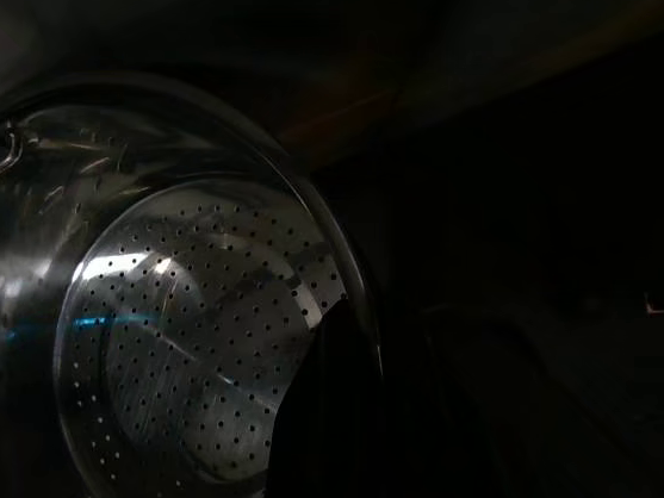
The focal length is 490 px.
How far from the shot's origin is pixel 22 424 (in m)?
0.20

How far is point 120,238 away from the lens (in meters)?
0.20

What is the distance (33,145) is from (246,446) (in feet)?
0.43

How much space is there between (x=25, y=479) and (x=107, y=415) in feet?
0.12

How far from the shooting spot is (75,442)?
0.21 meters

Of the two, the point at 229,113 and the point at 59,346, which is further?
the point at 59,346

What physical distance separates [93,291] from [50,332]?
2.8 centimetres

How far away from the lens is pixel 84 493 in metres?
0.20

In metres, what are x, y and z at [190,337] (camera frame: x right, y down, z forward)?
(-0.057, 0.035, 0.191)

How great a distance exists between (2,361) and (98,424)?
1.85 inches

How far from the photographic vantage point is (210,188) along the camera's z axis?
0.628 ft

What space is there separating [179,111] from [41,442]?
16.0 centimetres

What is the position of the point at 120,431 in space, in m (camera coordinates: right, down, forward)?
(-0.089, 0.077, 0.202)

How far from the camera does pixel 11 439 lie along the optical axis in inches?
7.68

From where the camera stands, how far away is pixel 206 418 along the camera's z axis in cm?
18.7

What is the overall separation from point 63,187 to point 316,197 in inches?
5.23

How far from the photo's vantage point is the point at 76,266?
209 millimetres

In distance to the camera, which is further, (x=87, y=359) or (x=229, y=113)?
(x=87, y=359)

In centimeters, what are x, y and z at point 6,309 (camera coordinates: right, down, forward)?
(-13.6, 2.5, 19.9)

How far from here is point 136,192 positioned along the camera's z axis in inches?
7.73
